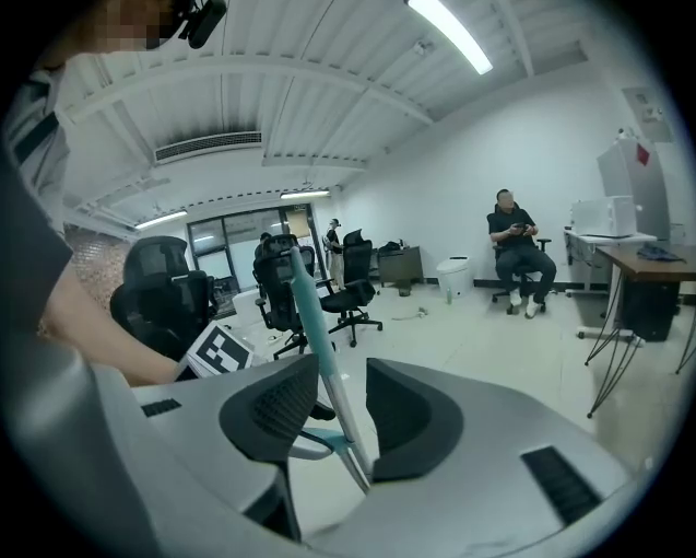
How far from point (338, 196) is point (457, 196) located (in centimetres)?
334.7

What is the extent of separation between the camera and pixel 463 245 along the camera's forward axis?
2.204 meters

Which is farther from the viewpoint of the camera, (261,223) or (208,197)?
(261,223)

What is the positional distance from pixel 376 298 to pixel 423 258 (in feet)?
3.758

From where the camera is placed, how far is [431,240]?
2665mm

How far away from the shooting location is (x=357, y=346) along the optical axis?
1.588 meters

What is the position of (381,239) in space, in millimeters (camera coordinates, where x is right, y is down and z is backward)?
(776, -911, -3684)

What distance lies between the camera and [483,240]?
192.5 centimetres

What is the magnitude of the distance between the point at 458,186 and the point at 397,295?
195.6 cm

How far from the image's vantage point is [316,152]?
256.6cm

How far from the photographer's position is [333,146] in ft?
8.133

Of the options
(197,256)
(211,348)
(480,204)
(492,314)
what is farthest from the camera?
(197,256)

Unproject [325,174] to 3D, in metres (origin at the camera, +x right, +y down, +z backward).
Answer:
(-0.538, -2.494, -3.532)

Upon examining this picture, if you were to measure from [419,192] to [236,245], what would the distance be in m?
4.316

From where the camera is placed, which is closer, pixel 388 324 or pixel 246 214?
pixel 388 324

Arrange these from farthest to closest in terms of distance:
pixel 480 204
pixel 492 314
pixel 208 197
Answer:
pixel 208 197 > pixel 480 204 > pixel 492 314

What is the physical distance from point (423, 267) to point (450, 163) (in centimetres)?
180.9

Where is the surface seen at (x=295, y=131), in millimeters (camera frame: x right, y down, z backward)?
(-761, -2168, -1881)

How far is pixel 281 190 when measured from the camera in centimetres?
381.5

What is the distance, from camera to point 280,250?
1.206 meters

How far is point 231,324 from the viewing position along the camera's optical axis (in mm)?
2959

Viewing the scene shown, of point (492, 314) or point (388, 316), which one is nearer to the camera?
point (492, 314)

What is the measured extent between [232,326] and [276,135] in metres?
3.479
